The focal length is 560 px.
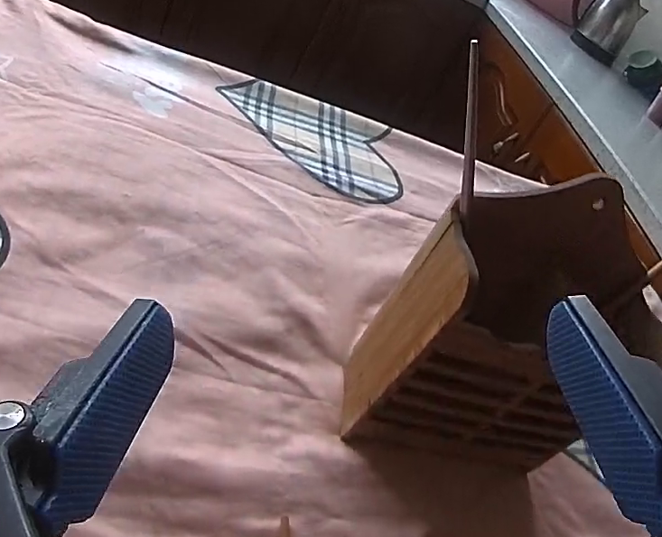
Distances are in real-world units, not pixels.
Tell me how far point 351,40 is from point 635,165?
78.4 cm

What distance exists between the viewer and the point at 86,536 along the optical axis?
0.704 feet

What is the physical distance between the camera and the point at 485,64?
117.5 cm

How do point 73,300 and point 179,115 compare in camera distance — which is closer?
point 73,300

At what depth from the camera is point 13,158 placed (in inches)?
13.15

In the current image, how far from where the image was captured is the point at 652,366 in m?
0.089

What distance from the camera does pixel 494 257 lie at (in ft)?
0.956

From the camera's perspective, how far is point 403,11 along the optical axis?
4.024 feet

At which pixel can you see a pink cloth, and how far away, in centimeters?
[112, 212], 35.0 centimeters

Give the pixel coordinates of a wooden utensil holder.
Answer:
[478, 329]

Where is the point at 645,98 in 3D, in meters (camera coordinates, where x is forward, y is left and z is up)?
(1.240, -0.823, 0.410)

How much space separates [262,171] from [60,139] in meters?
0.165

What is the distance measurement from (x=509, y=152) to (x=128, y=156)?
2.682 ft

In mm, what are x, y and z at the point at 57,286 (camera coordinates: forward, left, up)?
(294, 156, -16)

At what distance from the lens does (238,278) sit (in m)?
0.363

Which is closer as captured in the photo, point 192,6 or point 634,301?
point 634,301

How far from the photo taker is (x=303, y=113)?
0.544 metres

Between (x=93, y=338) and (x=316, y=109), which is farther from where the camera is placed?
(x=316, y=109)

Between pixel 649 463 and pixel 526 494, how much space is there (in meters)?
0.304
